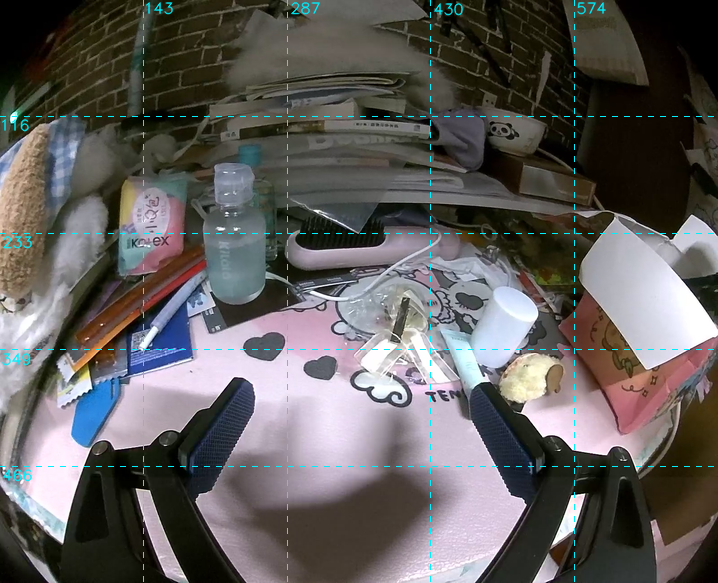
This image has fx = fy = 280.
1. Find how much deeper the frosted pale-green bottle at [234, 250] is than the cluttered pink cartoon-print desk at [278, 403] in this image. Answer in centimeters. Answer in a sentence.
The distance from the camera to the frosted pale-green bottle at [234, 250] minus the distance to the cluttered pink cartoon-print desk at [278, 403] comes out to 2.4 cm.
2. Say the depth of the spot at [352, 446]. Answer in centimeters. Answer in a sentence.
The camera is separated from the spot at [352, 446] by 13.6 cm.
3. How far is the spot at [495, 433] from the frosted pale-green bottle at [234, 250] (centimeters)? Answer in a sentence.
distance from the spot at [495, 433] to the frosted pale-green bottle at [234, 250] is roughly 18.3 cm
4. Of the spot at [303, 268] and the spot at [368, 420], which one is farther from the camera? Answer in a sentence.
Ranking the spot at [368, 420] and the spot at [303, 268] by depth, the farther comes out as the spot at [303, 268].
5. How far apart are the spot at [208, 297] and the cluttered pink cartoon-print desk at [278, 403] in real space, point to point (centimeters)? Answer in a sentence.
From the spot at [208, 297] to the cluttered pink cartoon-print desk at [278, 403] it is 11.5 cm.
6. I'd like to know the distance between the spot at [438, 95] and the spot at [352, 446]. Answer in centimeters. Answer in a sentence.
The estimated distance from the spot at [352, 446] to the spot at [438, 95] is 47.9 cm.
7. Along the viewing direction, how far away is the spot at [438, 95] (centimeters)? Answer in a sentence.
From the viewpoint of this photo, the spot at [438, 95] is 33.5 cm away.
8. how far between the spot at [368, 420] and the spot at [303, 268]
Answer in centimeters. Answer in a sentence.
The real-world distance between the spot at [368, 420] and the spot at [303, 268] is approximately 14.8 cm.
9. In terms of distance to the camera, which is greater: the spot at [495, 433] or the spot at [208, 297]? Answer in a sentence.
Between the spot at [208, 297] and the spot at [495, 433], the one that lies farther from the camera is the spot at [208, 297].
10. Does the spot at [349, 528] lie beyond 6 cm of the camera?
yes
